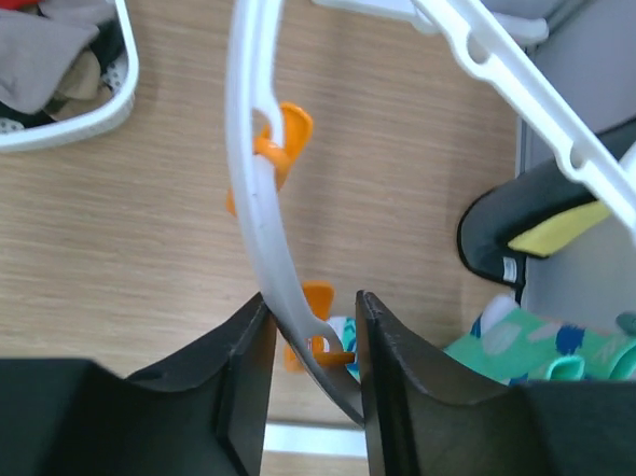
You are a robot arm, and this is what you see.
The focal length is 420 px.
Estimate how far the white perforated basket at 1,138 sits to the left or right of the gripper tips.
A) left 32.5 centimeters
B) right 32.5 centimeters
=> A
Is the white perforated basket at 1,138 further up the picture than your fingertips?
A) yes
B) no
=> A
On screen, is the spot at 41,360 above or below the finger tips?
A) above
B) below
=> B
